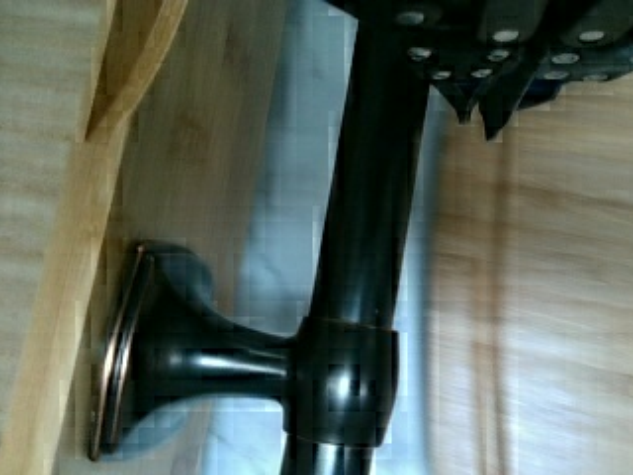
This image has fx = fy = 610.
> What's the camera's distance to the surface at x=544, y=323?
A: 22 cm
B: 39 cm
A
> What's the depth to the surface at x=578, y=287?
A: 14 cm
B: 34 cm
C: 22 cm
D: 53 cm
C
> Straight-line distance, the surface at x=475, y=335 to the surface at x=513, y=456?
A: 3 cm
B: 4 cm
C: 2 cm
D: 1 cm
B
